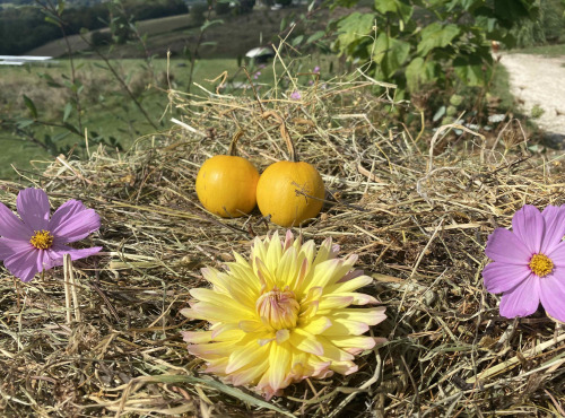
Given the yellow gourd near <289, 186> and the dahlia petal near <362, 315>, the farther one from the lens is the yellow gourd.
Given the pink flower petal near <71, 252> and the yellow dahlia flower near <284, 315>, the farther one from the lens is the pink flower petal.
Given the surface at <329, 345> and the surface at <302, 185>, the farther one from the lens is the surface at <302, 185>.
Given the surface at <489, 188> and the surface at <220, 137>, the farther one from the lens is the surface at <220, 137>.
